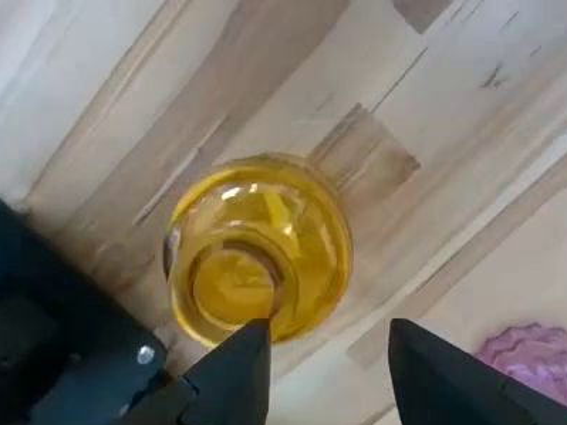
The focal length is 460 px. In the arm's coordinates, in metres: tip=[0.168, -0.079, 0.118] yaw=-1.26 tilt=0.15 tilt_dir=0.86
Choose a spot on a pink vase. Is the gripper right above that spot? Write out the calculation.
Pink vase: pixel (562, 377)
Going straight down, the gripper lands at: (336, 282)
Gap right in the image ≈ 0.106 m
Gap up in the image ≈ -0.059 m
Image right, in the arm's axes = (cos(yaw), sin(yaw)) = (cos(-1.26), sin(-1.26)) = (0.306, -0.952)
Image up, in the arm's axes = (-sin(yaw), cos(yaw)) = (0.952, 0.306)
Move = gap right · image right + gap up · image up = 0.106 · (0.306, -0.952) + (-0.059) · (0.952, 0.306) = (-0.024, -0.119) m
New position = tip + move = (0.168, -0.079) + (-0.024, -0.119) = (0.144, -0.198) m
Length of the move = √((-0.024)² + (-0.119)²) = 0.121 m
Lined up (within 0.02 m)? 0.121 ≥ 0.02, so no
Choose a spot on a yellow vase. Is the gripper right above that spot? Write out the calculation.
Yellow vase: pixel (259, 263)
Going straight down, the gripper lands at: (336, 282)
Gap right in the image ≈ -0.025 m
Gap up in the image ≈ 0.008 m
Image right, in the arm's axes = (cos(yaw), sin(yaw)) = (cos(-1.26), sin(-1.26)) = (0.306, -0.952)
Image up, in the arm's axes = (-sin(yaw), cos(yaw)) = (0.952, 0.306)
Move = gap right · image right + gap up · image up = -0.025 · (0.306, -0.952) + 0.008 · (0.952, 0.306) = (0.000, 0.026) m
New position = tip + move = (0.168, -0.079) + (0.000, 0.026) = (0.168, -0.053) m
Length of the move = √(0.000² + 0.026²) = 0.026 m
Lined up (within 0.02 m)? 0.026 ≥ 0.02, so no
